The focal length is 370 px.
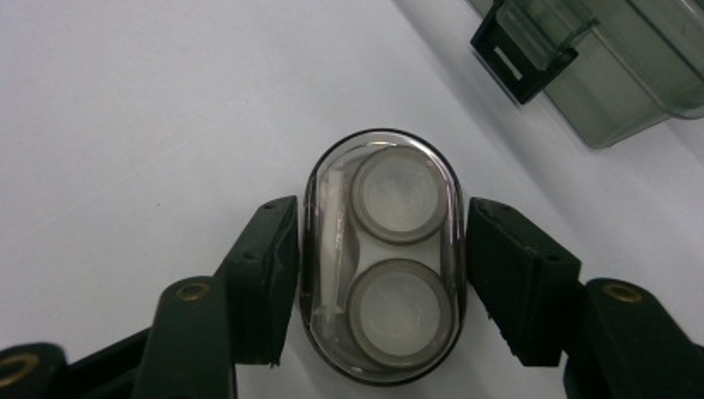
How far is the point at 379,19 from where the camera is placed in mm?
126

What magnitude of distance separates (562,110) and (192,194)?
0.385 ft

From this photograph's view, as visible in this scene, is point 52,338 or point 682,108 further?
point 52,338

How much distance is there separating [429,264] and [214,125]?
0.258 ft

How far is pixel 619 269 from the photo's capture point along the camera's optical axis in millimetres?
109

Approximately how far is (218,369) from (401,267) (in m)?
0.054

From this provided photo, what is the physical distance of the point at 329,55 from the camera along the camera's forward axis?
12.4cm

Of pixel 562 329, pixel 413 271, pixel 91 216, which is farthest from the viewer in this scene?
pixel 91 216

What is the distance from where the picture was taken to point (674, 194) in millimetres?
114

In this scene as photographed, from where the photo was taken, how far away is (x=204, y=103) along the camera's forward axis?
12.0 centimetres

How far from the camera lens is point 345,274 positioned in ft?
0.276

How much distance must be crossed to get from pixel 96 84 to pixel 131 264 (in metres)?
0.061

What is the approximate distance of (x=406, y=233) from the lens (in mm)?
94

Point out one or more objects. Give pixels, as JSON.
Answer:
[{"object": "clear oval case", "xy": [382, 254]}]

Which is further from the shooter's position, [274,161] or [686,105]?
[274,161]

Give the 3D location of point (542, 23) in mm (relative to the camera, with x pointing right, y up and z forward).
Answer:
(48, 45, 94)

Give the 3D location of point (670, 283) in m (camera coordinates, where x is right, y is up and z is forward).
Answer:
(0.093, -0.025, 0.108)

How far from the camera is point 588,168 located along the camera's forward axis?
4.54 inches
